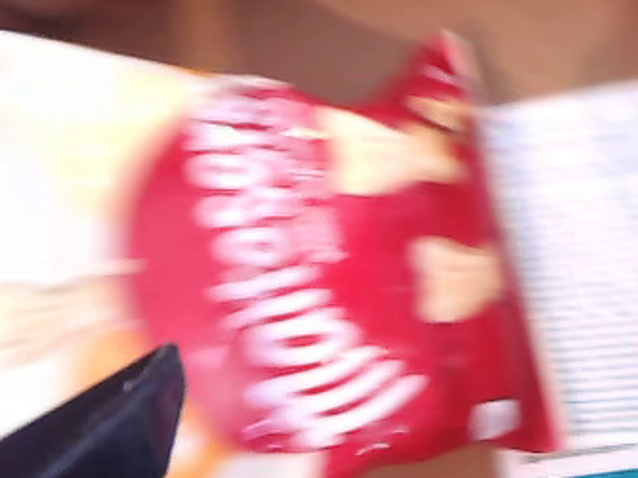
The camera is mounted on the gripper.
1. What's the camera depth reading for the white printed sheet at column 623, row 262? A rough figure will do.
Roughly 212 mm
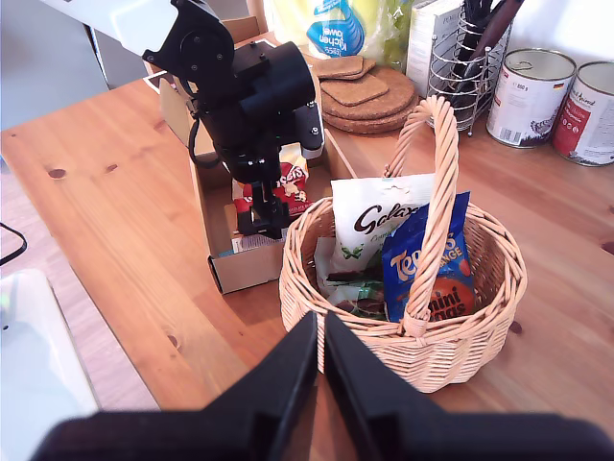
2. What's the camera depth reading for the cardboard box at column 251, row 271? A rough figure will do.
Roughly 496 mm
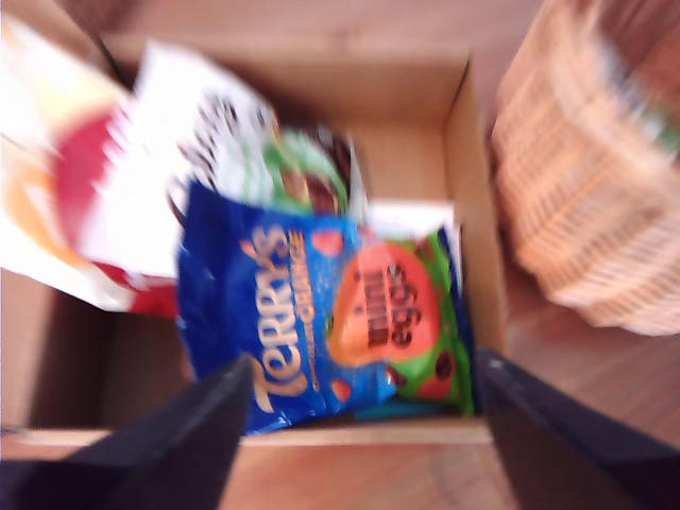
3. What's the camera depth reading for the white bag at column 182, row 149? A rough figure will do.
Roughly 222 mm
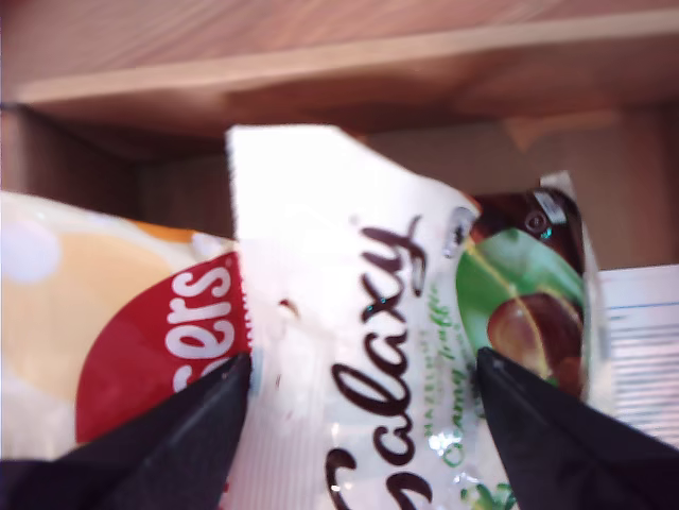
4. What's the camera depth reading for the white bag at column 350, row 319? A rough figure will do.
Roughly 114 mm
